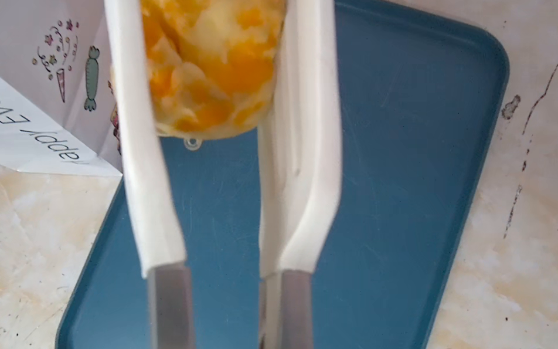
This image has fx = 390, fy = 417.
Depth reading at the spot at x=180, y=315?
6.6 cm
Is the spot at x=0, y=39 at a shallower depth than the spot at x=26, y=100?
Yes
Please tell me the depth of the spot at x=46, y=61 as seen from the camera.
21.0 cm
